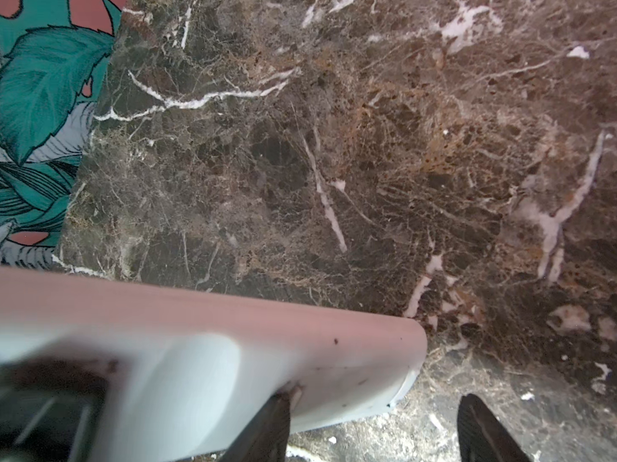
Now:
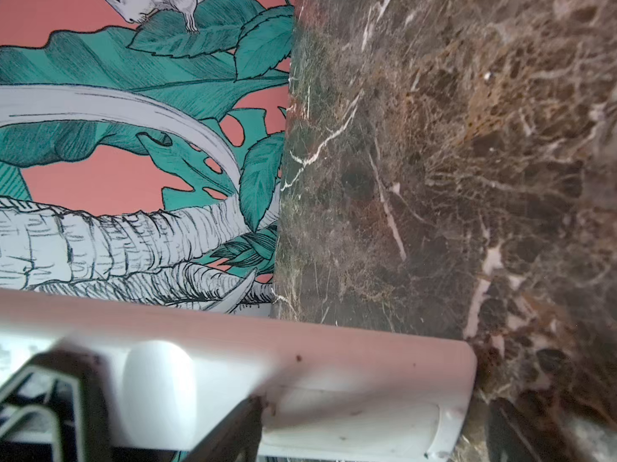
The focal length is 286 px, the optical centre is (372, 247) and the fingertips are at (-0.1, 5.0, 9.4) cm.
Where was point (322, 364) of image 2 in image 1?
[351, 344]
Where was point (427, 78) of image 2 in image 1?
[389, 104]
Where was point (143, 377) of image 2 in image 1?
[170, 380]
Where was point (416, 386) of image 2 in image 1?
[401, 354]
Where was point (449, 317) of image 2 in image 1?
[391, 303]
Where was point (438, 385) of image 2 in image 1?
[412, 352]
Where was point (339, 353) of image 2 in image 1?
[361, 334]
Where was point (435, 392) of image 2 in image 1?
[410, 357]
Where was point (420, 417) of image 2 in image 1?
[398, 377]
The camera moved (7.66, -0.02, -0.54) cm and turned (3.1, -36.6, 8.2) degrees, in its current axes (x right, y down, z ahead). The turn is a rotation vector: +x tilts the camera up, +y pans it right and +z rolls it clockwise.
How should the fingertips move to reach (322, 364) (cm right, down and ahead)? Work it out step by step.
Match in image 1: (351, 344)
Lens distortion: small
Without the rotation = (351, 344) rotated by (-3.1, 36.6, -8.2) degrees = (576, 371)
Disparity in x = 576 - 322 = 254 px
Pixels from centre = 576 - 372 = 204 px
Depth = (focal length · move right - pixels from centre · move ahead) / disparity = (286 · 7.66 - 204 · (-0.54)) / 254 = (2190.76 - (-110.16)) / 254 = 2300.92 / 254 = 9.1 cm
Right of the camera ≈ -1.6 cm
Down from the camera ≈ 3.5 cm
From the fingertips = (right, down, depth) - fingertips = (-1.6, 3.5, 9.1) - (-0.1, 5.0, 9.4) = (-1.5, -1.5, -0.3) cm
Would closing now pinch that exact spot? maybe
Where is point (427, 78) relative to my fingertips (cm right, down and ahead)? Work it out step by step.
Match in image 1: (389, 104)
Lens distortion: small
Without the rotation = (389, 104) rotated by (-3.1, 36.6, -8.2) degrees = (578, 72)
Disparity in x = 578 - 427 = 151 px
Pixels from centre = 578 - 372 = 206 px
Depth = (focal length · move right - pixels from centre · move ahead) / disparity = (286 · 7.66 - 206 · (-0.54)) / 151 = (2190.76 - (-111.24)) / 151 = 2302 / 151 = 15.2 cm
Right of the camera ≈ 3.0 cm
Down from the camera ≈ -8.5 cm
From the fingertips = (right, down, depth) - fingertips = (3.0, -8.5, 15.2) - (-0.1, 5.0, 9.4) = (3.1, -13.5, 5.8) cm
Would closing now pinch that exact spot? no
